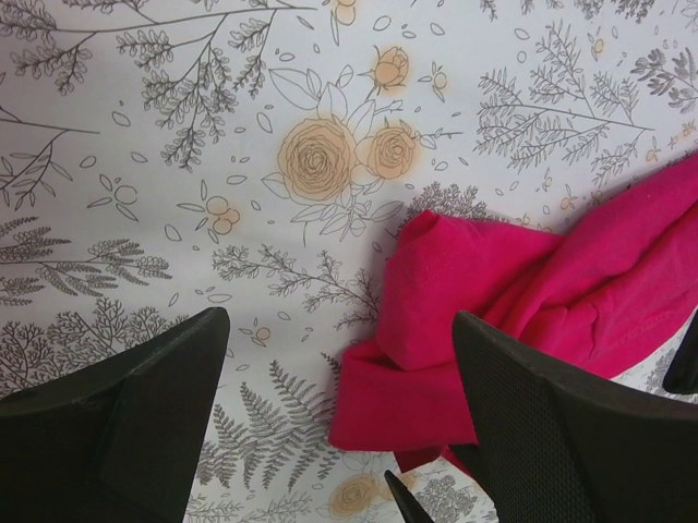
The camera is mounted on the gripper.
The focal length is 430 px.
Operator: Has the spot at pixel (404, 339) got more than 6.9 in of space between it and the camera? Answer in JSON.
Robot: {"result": true}
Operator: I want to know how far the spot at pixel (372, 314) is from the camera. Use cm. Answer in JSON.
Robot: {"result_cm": 25.1}
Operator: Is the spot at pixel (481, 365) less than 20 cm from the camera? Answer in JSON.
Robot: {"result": true}
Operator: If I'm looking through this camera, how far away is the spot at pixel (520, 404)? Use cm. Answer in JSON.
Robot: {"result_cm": 9.2}
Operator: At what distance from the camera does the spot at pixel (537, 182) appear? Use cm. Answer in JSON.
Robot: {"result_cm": 27.2}
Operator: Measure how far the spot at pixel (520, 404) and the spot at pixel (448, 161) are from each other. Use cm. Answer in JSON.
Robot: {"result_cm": 17.0}
